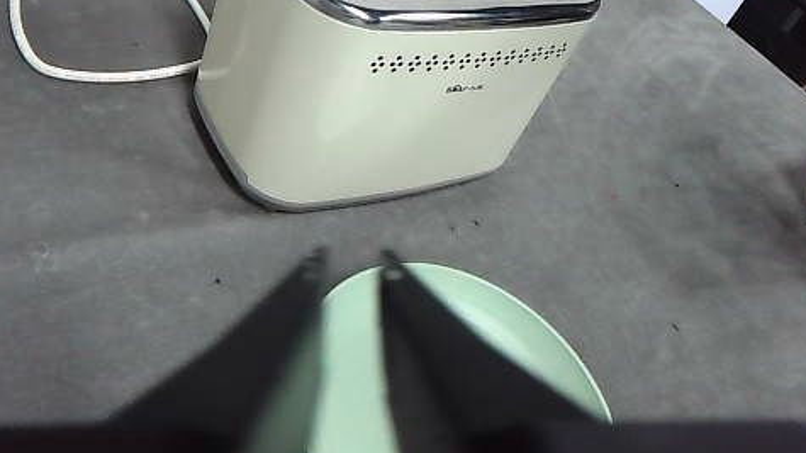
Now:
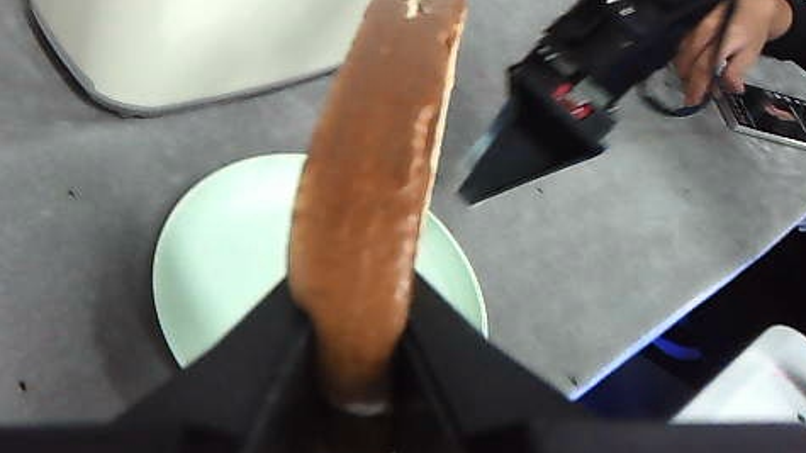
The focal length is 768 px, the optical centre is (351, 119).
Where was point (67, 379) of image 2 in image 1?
out of view
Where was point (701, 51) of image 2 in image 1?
out of view
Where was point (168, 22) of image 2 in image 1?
[326, 127]
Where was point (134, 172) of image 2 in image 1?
[275, 265]
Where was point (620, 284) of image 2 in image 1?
hidden
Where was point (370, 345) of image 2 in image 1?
moved
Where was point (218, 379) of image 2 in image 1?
on the gripper
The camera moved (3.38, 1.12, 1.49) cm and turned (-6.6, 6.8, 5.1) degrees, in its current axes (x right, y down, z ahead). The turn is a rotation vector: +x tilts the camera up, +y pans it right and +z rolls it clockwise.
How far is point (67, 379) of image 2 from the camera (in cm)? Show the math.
Match in image 1: out of view, so can't triangulate
Estimated depth ≈ 38.6 cm
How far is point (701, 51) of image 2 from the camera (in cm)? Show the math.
Match in image 1: out of view, so can't triangulate
Estimated depth ≈ 76.1 cm
